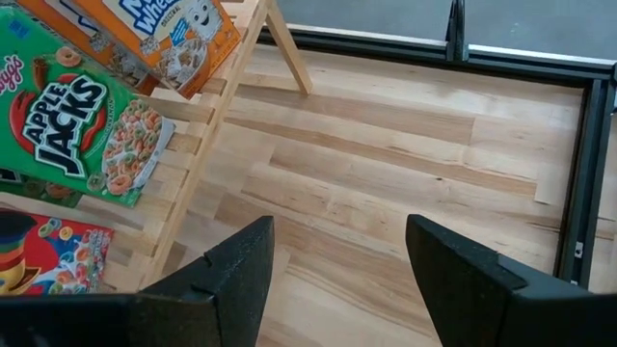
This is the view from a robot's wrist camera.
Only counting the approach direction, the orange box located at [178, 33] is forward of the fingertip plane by 0.15 m.
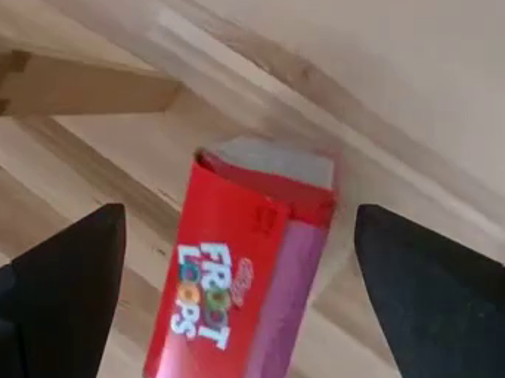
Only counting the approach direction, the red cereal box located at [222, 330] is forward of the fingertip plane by 0.03 m.
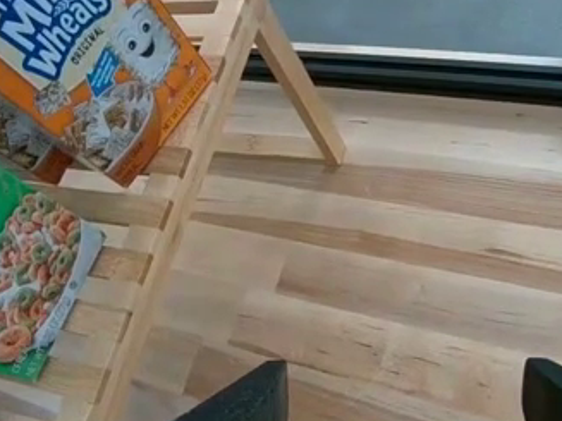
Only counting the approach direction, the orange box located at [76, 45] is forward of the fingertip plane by 0.14 m.
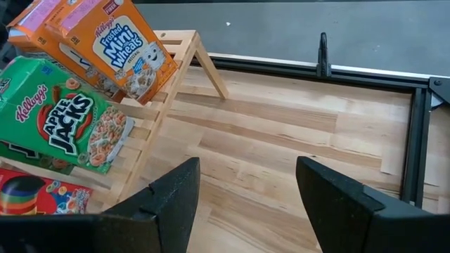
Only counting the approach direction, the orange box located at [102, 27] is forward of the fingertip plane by 0.14 m.
